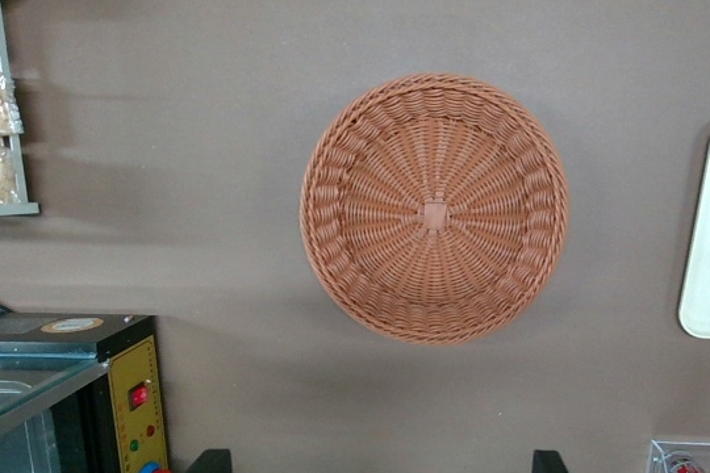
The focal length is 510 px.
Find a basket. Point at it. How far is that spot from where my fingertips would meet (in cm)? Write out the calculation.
Where the fingertips would meet: pixel (386, 458), depth ≈ 16.3 cm
Basket: pixel (434, 196), depth ≈ 59.5 cm
Ahead = object depth − fingertip depth = 59.5 − 16.3 = 43.2 cm
Right of the fingertips ≈ 2.4 cm
Down from the fingertips ≈ -16.7 cm
Distance = √(ahead² + right² + down²) = √(43.2² + 2.4² + (-16.7)²) = 46.4 cm
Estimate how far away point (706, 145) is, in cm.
58.6
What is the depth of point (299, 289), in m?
0.63
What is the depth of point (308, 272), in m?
0.63
